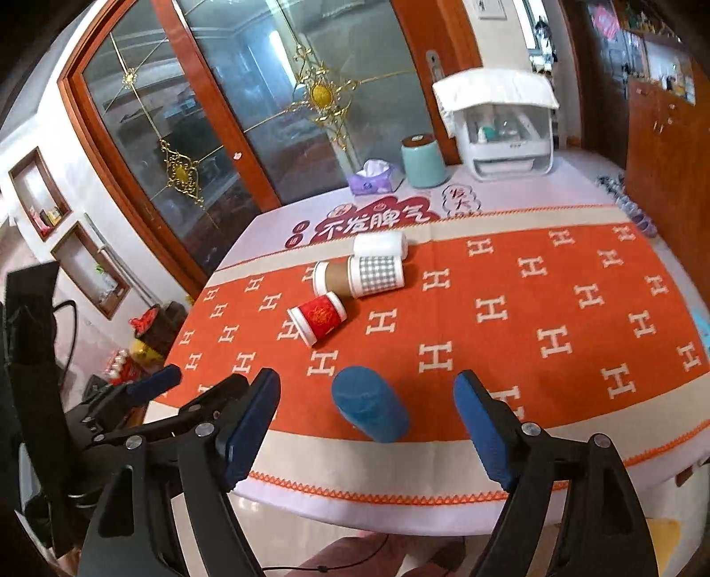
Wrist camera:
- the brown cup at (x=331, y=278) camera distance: 47 cm.
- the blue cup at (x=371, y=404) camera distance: 25 cm.
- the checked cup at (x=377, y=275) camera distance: 45 cm.
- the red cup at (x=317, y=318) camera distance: 43 cm.
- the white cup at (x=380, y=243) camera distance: 50 cm.
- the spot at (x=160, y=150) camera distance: 80 cm.
